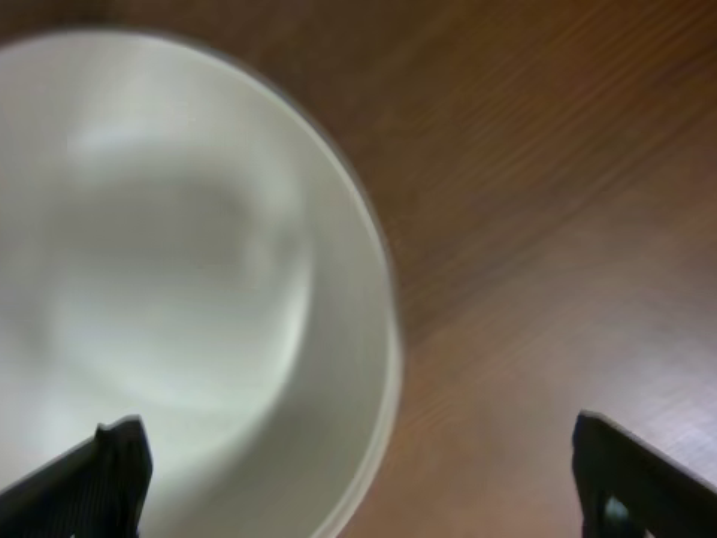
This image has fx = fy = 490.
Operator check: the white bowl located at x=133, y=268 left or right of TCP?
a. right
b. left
b. left

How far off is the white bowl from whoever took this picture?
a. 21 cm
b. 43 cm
a. 21 cm

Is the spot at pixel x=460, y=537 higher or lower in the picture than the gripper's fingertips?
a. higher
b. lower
b. lower

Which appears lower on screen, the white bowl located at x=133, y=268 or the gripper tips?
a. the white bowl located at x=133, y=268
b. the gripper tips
b. the gripper tips

